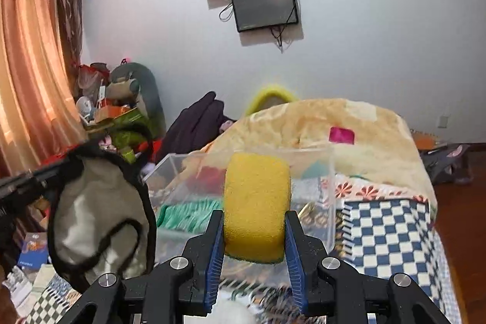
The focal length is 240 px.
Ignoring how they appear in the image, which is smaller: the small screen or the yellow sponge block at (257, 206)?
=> the yellow sponge block
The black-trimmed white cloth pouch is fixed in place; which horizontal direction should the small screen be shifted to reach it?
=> left
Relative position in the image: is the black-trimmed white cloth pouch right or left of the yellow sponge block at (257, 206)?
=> left
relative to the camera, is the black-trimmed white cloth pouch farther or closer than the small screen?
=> closer
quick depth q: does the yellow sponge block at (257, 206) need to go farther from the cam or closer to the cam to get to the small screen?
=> farther
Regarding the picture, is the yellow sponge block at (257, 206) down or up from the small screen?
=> down
